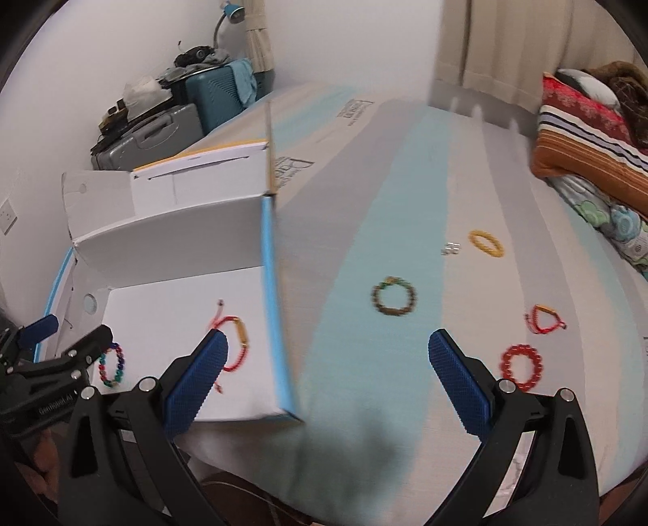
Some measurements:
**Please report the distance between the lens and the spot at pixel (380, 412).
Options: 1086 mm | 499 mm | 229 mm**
229 mm

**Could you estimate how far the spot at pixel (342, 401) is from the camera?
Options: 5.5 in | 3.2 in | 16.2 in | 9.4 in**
9.4 in

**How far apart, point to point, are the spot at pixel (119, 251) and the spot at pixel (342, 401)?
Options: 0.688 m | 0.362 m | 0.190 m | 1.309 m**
0.362 m

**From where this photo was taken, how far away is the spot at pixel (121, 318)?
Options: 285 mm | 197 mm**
285 mm

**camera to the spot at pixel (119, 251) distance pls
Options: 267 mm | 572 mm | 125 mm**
267 mm

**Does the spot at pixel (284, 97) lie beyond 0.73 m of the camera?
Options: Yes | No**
Yes

